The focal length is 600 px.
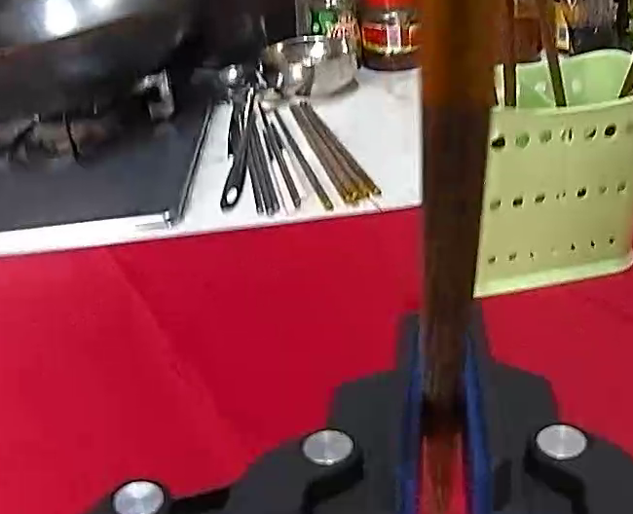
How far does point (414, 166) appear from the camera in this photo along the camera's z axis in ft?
1.801

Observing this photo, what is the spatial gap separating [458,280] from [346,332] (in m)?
0.298

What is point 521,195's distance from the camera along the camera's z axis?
1.115 feet

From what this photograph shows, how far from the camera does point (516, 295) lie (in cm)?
37.5

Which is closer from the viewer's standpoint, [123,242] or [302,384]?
[302,384]

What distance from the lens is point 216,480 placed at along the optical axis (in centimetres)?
28.5

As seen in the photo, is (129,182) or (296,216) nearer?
(296,216)

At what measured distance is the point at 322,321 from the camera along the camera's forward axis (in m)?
0.376

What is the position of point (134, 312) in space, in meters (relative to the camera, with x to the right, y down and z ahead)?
(-0.126, 0.040, 0.402)

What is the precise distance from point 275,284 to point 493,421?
332mm

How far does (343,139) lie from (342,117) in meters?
0.064

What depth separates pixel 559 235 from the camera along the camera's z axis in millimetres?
359

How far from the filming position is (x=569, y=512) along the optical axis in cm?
6.9

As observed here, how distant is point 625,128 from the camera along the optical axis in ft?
1.040

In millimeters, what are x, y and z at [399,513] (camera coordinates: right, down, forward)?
(10, 35, 76)

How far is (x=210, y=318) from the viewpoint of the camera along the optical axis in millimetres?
391

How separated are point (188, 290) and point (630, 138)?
0.309 metres

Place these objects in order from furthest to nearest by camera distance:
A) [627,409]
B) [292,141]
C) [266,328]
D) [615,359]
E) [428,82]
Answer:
[292,141], [266,328], [615,359], [627,409], [428,82]

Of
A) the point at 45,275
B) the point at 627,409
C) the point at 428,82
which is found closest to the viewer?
the point at 428,82

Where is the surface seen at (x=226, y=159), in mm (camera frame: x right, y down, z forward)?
(-93, -97, 599)

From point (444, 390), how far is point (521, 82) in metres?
0.345

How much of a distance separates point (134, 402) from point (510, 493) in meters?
0.297

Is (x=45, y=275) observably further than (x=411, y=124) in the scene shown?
No
